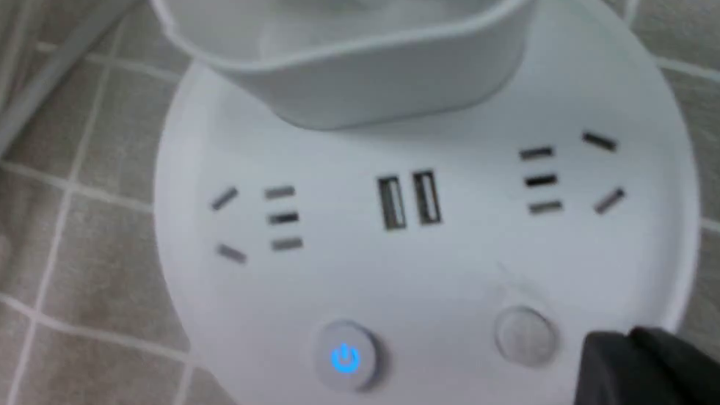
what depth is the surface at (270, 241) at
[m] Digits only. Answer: 0.163
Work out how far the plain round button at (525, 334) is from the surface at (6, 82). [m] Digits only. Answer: 0.165
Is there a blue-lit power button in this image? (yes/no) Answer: yes
